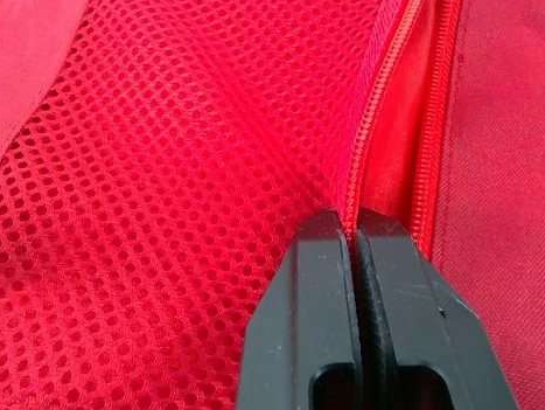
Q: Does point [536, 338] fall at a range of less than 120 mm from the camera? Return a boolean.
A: true
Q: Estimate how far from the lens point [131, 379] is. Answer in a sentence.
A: Its depth is about 93 mm.
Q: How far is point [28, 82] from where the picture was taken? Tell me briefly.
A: Looks like 142 mm.
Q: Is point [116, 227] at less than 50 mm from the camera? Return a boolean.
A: false
